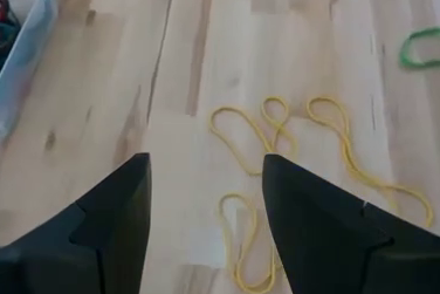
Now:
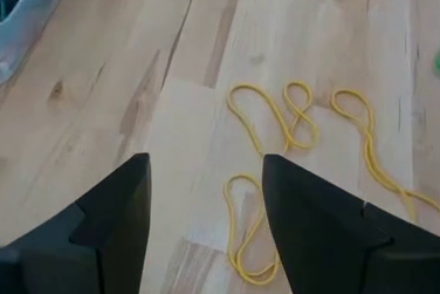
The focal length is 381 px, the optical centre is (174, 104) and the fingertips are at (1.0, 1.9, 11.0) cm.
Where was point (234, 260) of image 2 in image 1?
[233, 274]
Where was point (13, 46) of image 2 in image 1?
[5, 105]
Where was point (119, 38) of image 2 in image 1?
[102, 81]
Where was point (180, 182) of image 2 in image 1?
[175, 208]
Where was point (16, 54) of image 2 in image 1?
[9, 112]
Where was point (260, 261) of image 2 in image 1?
[258, 273]
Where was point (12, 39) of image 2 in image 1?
[3, 99]
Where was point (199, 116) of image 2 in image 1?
[185, 144]
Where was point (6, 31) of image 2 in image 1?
out of view
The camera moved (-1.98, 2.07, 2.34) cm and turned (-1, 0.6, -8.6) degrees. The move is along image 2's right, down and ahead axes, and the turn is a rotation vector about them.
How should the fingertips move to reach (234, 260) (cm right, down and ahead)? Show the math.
Same point in image 1: (233, 274)
Lens distortion: small
With the camera's turn undone = (233, 274) rotated by (1, -0.6, 8.6) degrees = (203, 272)
Disparity in x = 203 − 234 = -31 px
Pixels from centre = 203 − 174 = 29 px
Depth = (focal length × move right − pixels from centre × move ahead) / disparity = (381 × (-1.98) − 29 × 2.34) / (-31) = (-754.38 − 67.86) / (-31) = -822.24 / (-31) = 26.5 cm
Right of the camera ≈ 4.2 cm
Down from the camera ≈ 11.0 cm
From the fingertips = (right, down, depth) − fingertips = (4.2, 11.0, 26.5) − (1.0, 1.9, 11.0) = (3.2, 9.1, 15.5) cm
Between the fingers? no
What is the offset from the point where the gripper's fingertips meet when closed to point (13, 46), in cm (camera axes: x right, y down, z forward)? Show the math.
Same point in image 1: (5, 105)
Lens distortion: small
With the camera's turn undone = (5, 105) rotated by (1, -0.6, 8.6) degrees = (2, 73)
Disparity in y = 73 − 46 = 27 px
Pixels from centre = 73 − 104 = -31 px
Depth = (focal length × move down − pixels from centre × move ahead) / disparity = (381 × 2.07 − (-31) × 2.34) / 27 = (788.67 − (-72.54)) / 27 = 861.21 / 27 = 31.9 cm
Right of the camera = (x − centre x) × depth / focal length = (13 − 174) × 31.9 / 381 = -13.5 cm
Down from the camera = (y − centre y) × depth / focal length = (46 − 104) × 31.9 / 381 = -4.9 cm
From the fingertips = (right, down, depth) − fingertips = (-13.5, -4.9, 31.9) − (1.0, 1.9, 11.0) = (-14.5, -6.8, 20.9) cm
Between the fingers? no
